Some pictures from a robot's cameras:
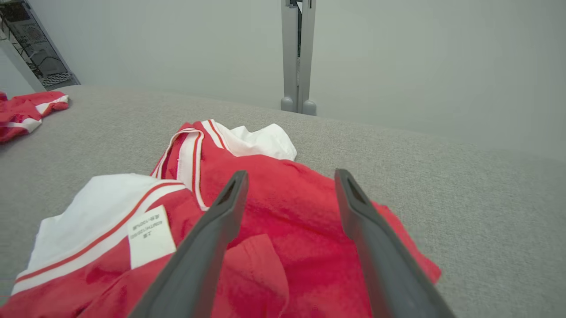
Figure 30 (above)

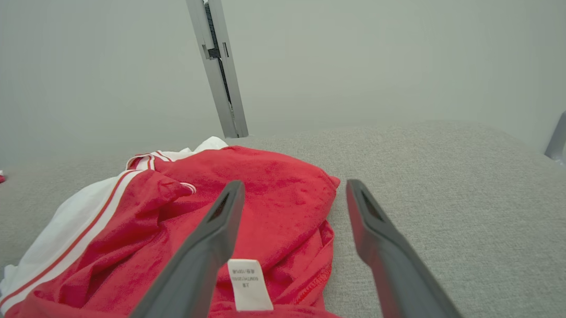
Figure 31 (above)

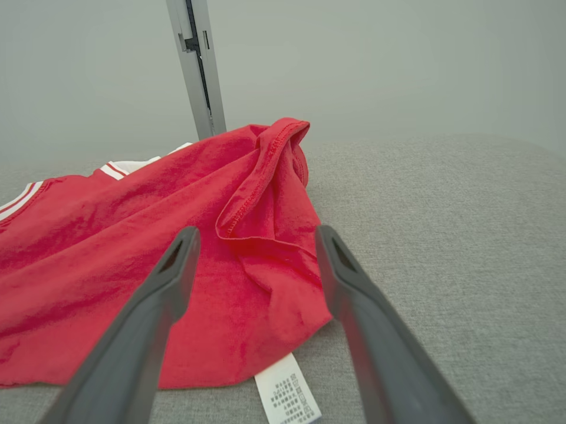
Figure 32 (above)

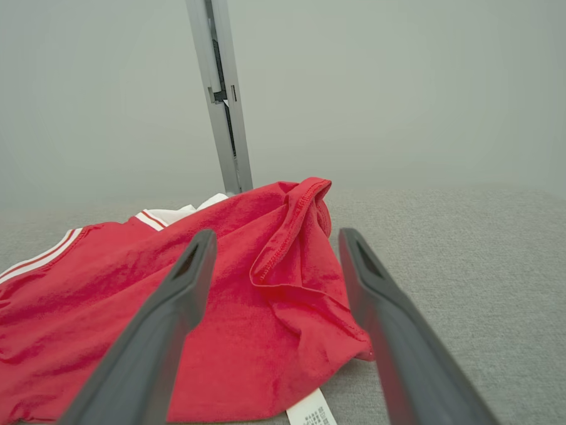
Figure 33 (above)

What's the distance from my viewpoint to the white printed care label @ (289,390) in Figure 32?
~14.8 centimeters
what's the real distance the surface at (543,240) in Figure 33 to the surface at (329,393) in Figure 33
~28.3 centimeters
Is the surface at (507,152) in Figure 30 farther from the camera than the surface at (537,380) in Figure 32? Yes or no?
yes
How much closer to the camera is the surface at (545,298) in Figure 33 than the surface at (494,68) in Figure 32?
36.5 centimeters
